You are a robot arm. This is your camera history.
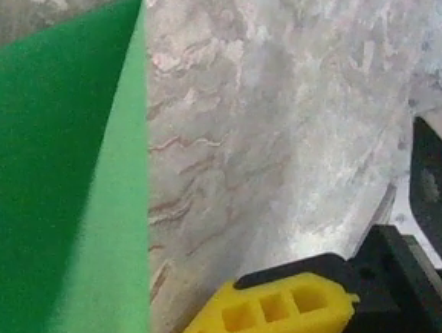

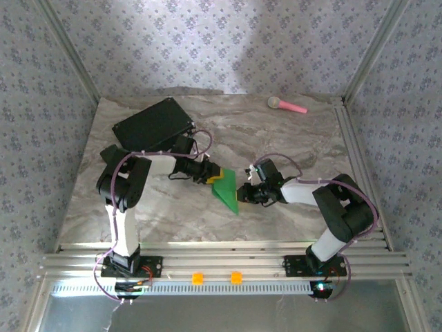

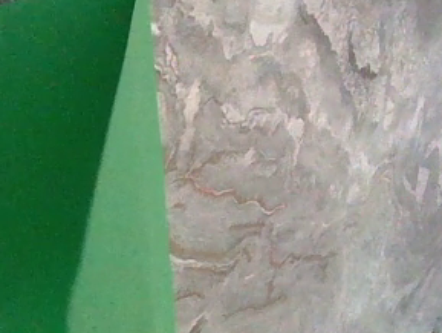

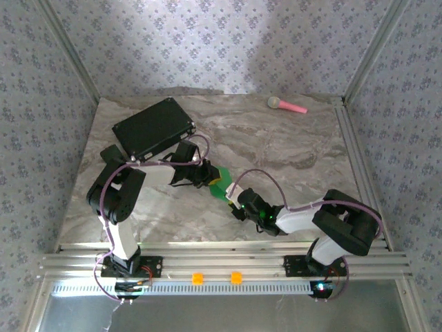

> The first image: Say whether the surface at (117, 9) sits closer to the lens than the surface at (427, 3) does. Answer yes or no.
yes
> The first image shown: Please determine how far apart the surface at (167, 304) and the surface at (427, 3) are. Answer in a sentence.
It's about 41.9cm.
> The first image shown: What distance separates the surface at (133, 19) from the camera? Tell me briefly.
About 11.2cm.
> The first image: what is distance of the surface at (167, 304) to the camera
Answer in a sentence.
Its depth is about 17.9cm.
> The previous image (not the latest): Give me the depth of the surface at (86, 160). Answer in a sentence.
It's about 10.2cm away.
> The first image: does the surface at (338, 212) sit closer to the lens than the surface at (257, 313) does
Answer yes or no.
no
